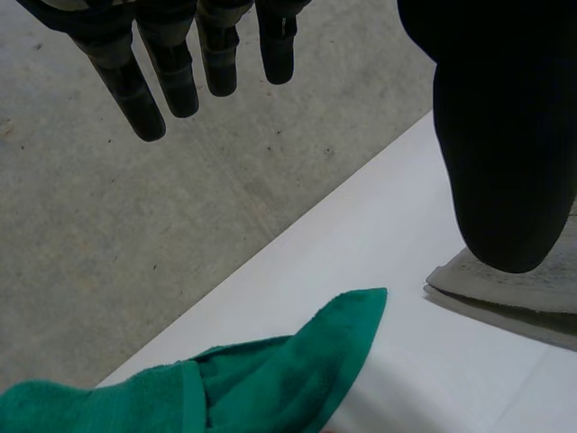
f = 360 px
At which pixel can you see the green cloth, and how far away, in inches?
(270, 378), 11.3 in
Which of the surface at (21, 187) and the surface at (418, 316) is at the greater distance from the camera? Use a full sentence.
When the surface at (21, 187) and the surface at (418, 316) are compared by camera distance, the farther is the surface at (21, 187).
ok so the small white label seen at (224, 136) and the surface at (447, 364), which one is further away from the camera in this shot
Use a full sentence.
I can't tell, because I don't see any small white label.
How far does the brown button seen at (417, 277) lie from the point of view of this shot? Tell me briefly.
I can't find the brown button in this picture.
